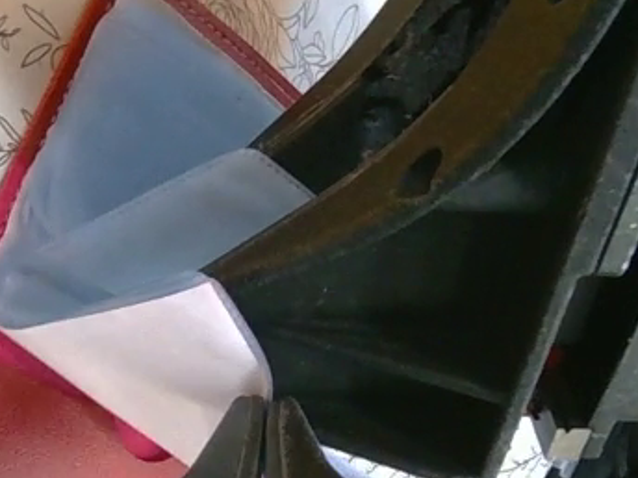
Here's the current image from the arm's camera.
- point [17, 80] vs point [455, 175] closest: point [455, 175]
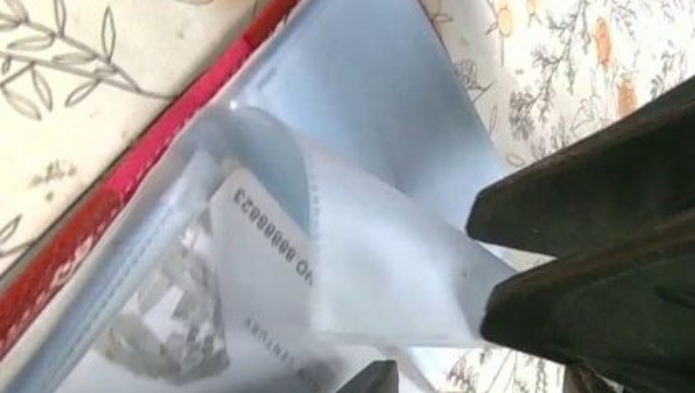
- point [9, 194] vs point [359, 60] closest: point [9, 194]
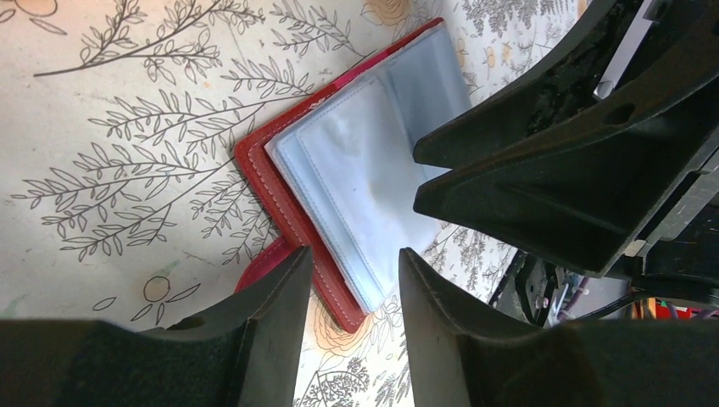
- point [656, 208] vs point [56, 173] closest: point [56, 173]
